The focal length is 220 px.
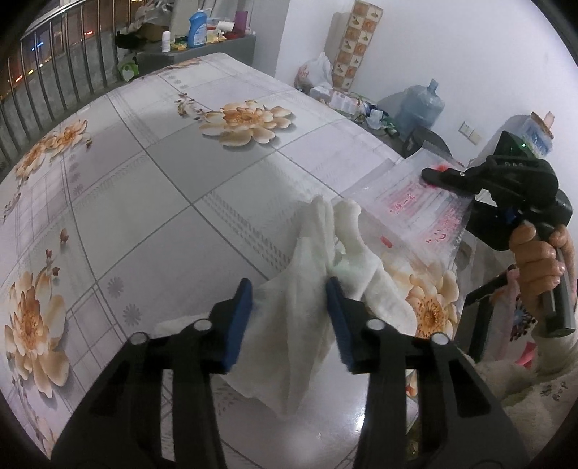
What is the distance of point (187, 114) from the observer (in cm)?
22.6

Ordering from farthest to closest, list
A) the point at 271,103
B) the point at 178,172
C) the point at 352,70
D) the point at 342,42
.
1. the point at 352,70
2. the point at 342,42
3. the point at 271,103
4. the point at 178,172

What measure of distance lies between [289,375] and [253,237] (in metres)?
0.095

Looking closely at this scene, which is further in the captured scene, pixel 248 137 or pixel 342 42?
pixel 342 42

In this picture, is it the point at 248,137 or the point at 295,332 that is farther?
the point at 248,137

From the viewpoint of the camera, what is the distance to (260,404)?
0.320 ft

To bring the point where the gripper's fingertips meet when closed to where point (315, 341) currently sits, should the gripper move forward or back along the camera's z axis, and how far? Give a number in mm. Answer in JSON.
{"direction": "back", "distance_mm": 26}

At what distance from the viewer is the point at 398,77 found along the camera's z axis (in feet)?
3.791

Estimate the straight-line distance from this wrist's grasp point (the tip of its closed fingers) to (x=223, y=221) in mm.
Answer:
71

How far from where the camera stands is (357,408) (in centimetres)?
10.2

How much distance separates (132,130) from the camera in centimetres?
19.8

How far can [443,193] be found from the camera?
171 mm

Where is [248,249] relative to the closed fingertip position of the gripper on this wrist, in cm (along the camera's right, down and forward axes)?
(-2.9, -2.2, 2.1)

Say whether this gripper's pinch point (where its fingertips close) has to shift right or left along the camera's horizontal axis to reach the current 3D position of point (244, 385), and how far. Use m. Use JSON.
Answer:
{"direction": "left", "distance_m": 0.026}

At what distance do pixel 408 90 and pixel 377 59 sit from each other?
0.340 m

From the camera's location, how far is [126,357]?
51mm

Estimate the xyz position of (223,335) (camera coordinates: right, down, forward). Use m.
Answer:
(-0.024, 0.037, 0.070)

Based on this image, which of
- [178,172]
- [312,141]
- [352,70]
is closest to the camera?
[178,172]

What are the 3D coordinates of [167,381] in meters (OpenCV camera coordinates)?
(-0.072, 0.088, 0.092)

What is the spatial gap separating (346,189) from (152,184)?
176 mm

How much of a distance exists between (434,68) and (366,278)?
1.642m

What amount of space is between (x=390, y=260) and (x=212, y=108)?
266 millimetres

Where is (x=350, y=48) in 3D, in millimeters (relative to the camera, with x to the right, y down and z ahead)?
(393, -1212, 1077)

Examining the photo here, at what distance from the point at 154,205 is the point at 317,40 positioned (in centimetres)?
165.3

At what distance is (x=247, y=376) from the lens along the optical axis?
10.0 cm

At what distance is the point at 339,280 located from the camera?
0.120 meters
